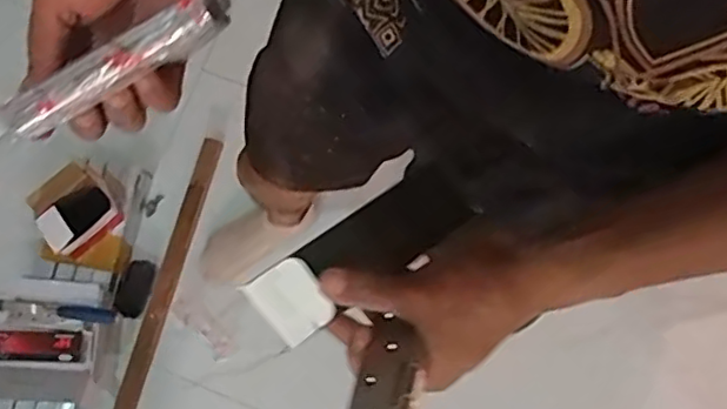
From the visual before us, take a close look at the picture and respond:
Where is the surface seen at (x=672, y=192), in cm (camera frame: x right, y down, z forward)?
(16.6, -0.6, 40.1)

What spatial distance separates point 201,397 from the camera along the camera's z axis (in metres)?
1.226

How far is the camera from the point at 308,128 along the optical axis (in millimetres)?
676

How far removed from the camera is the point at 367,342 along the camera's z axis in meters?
0.445

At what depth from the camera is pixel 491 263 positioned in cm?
42.3

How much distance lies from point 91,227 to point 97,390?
294mm

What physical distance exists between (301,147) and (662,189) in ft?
1.228

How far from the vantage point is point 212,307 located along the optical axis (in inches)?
49.23

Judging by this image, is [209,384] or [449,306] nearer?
[449,306]

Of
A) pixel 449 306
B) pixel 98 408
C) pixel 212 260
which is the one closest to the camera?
pixel 449 306

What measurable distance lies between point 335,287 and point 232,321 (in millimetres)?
876

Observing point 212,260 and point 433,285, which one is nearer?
point 433,285

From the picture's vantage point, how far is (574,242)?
1.345ft

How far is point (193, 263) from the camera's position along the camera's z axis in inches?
49.32

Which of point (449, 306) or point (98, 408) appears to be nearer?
point (449, 306)

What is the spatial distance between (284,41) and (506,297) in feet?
1.121

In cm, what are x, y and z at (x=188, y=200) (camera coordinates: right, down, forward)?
(-34.3, -0.8, 129.0)

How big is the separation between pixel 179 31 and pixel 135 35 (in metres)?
0.024

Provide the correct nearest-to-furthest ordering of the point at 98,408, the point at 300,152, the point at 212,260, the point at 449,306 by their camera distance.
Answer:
the point at 449,306
the point at 300,152
the point at 98,408
the point at 212,260

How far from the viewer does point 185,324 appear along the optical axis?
121.4 cm

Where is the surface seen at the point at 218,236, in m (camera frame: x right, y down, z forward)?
(-0.281, 0.062, 1.275)

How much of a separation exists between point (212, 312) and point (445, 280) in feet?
2.960

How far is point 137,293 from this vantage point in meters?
1.252
